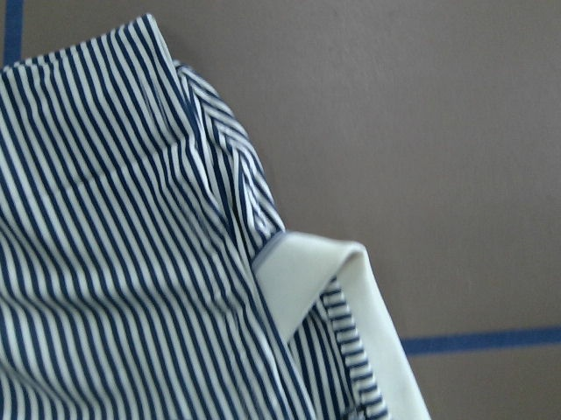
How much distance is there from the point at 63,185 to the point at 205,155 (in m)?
0.077

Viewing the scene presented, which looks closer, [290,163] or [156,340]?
[156,340]

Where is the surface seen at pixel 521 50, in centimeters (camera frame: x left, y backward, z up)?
(-14.9, -25.1, 9.9)

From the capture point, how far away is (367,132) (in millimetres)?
236

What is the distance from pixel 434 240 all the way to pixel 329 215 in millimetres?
61

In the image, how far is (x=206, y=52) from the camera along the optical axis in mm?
235

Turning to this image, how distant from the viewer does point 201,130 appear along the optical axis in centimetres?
21.9

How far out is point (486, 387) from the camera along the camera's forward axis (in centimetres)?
21.8

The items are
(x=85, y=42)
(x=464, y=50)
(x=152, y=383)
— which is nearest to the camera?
(x=152, y=383)

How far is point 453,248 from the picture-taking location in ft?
0.751

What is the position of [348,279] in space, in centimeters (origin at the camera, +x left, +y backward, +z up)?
(-3.5, -21.0, -3.7)

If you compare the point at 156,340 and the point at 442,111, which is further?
the point at 442,111

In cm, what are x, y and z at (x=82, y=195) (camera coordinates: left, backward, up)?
(10.5, -21.5, 0.7)

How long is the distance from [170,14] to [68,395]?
215 millimetres

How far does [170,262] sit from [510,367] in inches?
7.54

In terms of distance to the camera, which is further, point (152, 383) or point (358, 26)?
point (358, 26)

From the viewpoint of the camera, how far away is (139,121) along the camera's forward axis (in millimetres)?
218

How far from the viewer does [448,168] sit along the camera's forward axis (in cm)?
23.6

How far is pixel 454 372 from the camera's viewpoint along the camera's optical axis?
8.60 inches

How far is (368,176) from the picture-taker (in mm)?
232

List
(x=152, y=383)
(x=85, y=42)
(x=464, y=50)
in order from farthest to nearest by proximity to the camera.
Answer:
(x=464, y=50) > (x=85, y=42) > (x=152, y=383)

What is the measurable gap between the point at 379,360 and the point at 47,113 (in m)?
0.220

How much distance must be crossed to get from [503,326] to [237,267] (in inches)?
5.91
